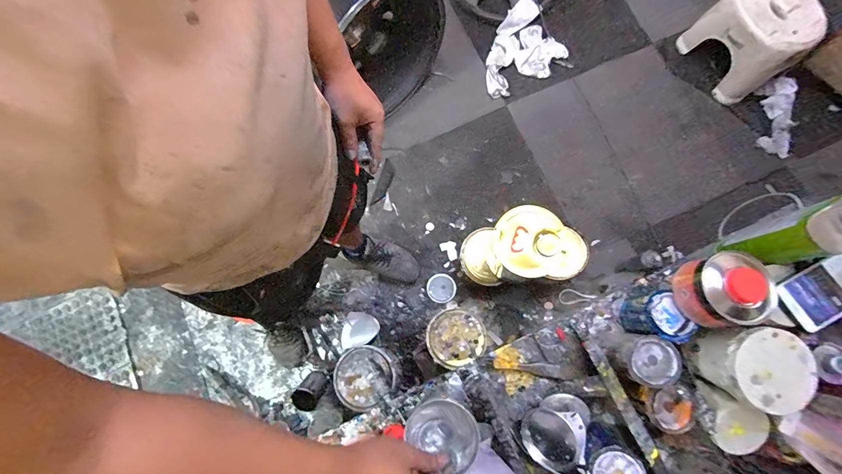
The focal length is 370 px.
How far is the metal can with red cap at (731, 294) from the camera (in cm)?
52.5
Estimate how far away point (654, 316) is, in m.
0.564
